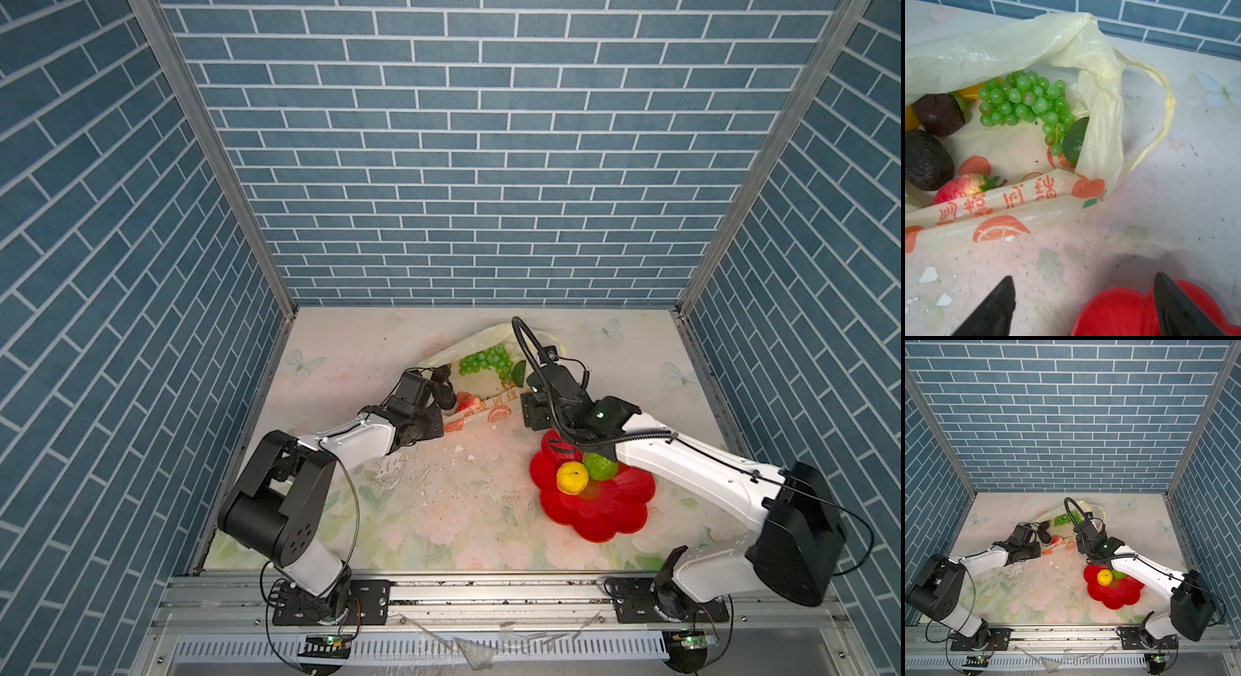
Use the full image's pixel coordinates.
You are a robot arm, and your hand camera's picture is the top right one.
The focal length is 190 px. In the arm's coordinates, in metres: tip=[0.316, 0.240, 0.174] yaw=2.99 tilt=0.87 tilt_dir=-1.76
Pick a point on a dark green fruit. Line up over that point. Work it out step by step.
Dark green fruit: pixel (1075, 140)
Where the gripper would land: (1074, 268)
Error right in the image ≈ -0.002 m
Error up in the image ≈ 0.148 m
Image right, in the arm's axes = (cos(yaw), sin(yaw)) = (cos(2.99), sin(2.99)) = (-0.989, 0.151)
Image up, in the arm's axes = (-sin(yaw), cos(yaw)) = (-0.151, -0.989)
Move = error right × image right + error up × image up = -0.002 × (-0.989, 0.151) + 0.148 × (-0.151, -0.989) = (-0.020, -0.147) m
New position = tip + move = (0.316, 0.240) + (-0.020, -0.147) = (0.296, 0.093) m
Distance to move = √((-0.020)² + (-0.147)²) = 0.148 m
Lined up already (within 0.02 m)? 0.148 ≥ 0.02, so no
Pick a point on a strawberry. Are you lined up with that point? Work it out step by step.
Strawberry: pixel (960, 186)
Where the gripper would land: (1074, 268)
Error right in the image ≈ -0.136 m
Error up in the image ≈ 0.081 m
Image right, in the arm's axes = (cos(yaw), sin(yaw)) = (cos(2.99), sin(2.99)) = (-0.989, 0.151)
Image up, in the arm's axes = (-sin(yaw), cos(yaw)) = (-0.151, -0.989)
Move = error right × image right + error up × image up = -0.136 × (-0.989, 0.151) + 0.081 × (-0.151, -0.989) = (0.122, -0.101) m
New position = tip + move = (0.316, 0.240) + (0.122, -0.101) = (0.438, 0.139) m
Distance to move = √(0.122² + (-0.101)²) = 0.158 m
Lined up (within 0.02 m)? 0.158 ≥ 0.02, so no
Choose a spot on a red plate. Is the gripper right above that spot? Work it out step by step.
Red plate: pixel (1122, 317)
Where the gripper would land: (1074, 268)
Error right in the image ≈ 0.053 m
Error up in the image ≈ -0.043 m
Image right, in the arm's axes = (cos(yaw), sin(yaw)) = (cos(2.99), sin(2.99)) = (-0.989, 0.151)
Image up, in the arm's axes = (-sin(yaw), cos(yaw)) = (-0.151, -0.989)
Move = error right × image right + error up × image up = 0.053 × (-0.989, 0.151) + (-0.043) × (-0.151, -0.989) = (-0.046, 0.051) m
New position = tip + move = (0.316, 0.240) + (-0.046, 0.051) = (0.270, 0.291) m
Distance to move = √((-0.046)² + 0.051²) = 0.069 m
Lined up (within 0.02 m)? 0.069 ≥ 0.02, so no
